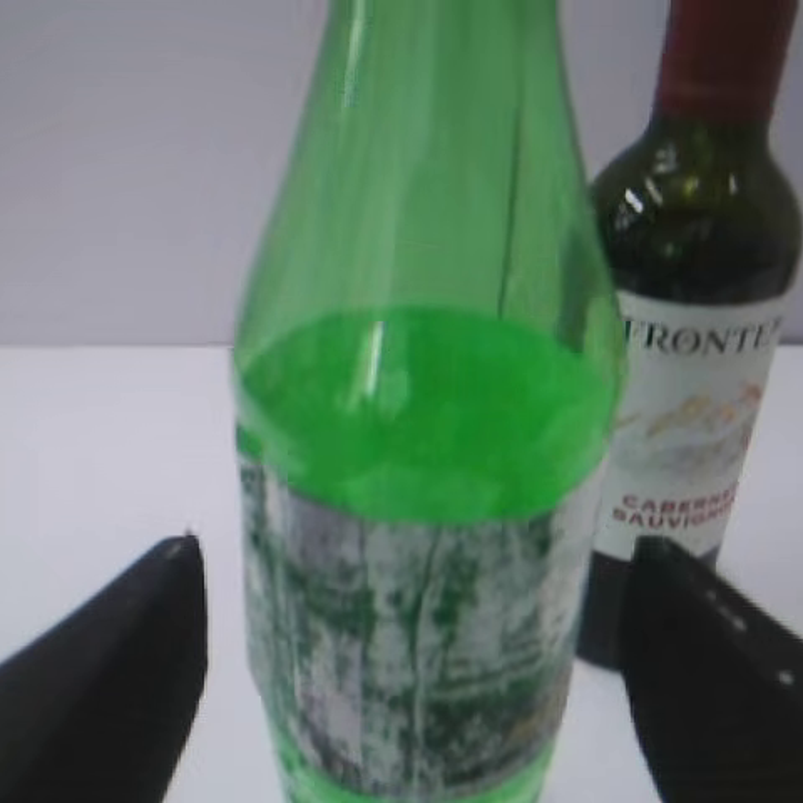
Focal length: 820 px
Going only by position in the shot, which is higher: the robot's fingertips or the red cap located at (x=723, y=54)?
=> The red cap located at (x=723, y=54).
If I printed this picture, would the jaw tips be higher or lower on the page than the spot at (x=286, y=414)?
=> Lower.
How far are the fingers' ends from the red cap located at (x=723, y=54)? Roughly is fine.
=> About 0.15 meters.
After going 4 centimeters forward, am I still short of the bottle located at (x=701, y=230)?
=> Yes.
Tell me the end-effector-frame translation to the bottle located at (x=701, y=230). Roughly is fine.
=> 0.07 meters right, 0.04 meters up and 0.10 meters forward.
